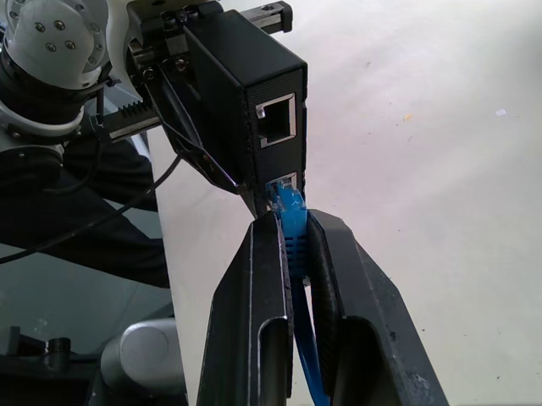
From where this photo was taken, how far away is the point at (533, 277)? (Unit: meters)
0.173 m

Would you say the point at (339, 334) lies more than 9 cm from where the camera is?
No

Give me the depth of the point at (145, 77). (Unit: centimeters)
14.0 cm

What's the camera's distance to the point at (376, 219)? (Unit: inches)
9.2 in

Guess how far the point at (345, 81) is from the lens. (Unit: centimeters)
32.4 cm

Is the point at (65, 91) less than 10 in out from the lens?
Yes

